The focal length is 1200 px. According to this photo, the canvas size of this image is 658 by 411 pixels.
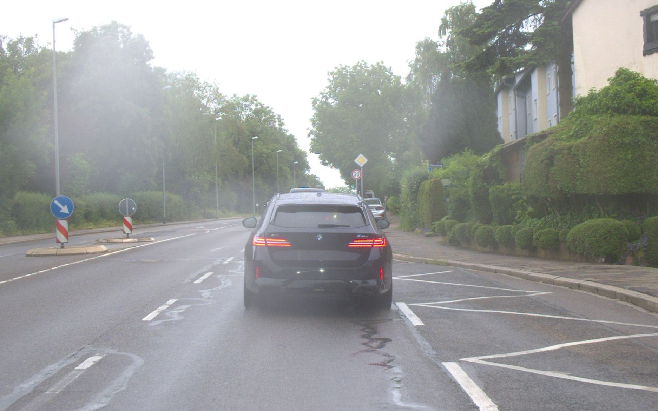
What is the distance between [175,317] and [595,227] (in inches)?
466

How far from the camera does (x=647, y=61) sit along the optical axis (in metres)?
31.7

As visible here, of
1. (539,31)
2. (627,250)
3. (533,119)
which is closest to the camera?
(627,250)

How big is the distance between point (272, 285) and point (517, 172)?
16431mm

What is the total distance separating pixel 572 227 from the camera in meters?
25.8

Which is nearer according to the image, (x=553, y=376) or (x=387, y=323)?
(x=553, y=376)

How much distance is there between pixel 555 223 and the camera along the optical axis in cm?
2654

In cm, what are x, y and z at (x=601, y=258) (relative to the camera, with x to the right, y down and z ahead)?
(543, 105, 2396)

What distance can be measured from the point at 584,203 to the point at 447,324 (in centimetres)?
1228

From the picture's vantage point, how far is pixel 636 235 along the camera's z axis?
76.5ft

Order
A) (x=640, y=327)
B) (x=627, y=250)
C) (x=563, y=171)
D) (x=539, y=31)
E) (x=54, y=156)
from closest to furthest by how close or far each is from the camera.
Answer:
(x=640, y=327) → (x=627, y=250) → (x=563, y=171) → (x=539, y=31) → (x=54, y=156)

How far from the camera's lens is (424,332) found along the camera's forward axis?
1322 cm

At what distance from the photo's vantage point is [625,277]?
63.2 feet

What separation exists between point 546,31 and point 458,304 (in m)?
29.7

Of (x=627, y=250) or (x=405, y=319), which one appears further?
(x=627, y=250)

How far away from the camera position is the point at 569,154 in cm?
2494

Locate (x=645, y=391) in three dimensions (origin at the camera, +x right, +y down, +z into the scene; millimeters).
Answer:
(2414, 1412, 9180)

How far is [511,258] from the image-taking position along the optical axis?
25549 millimetres

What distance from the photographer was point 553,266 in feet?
74.7

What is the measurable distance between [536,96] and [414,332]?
67.9m

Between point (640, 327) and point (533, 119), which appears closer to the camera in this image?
point (640, 327)

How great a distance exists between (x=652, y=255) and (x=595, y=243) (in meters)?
1.16

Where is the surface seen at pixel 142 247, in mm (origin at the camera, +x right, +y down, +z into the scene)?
(-5246, 1172, 33837)
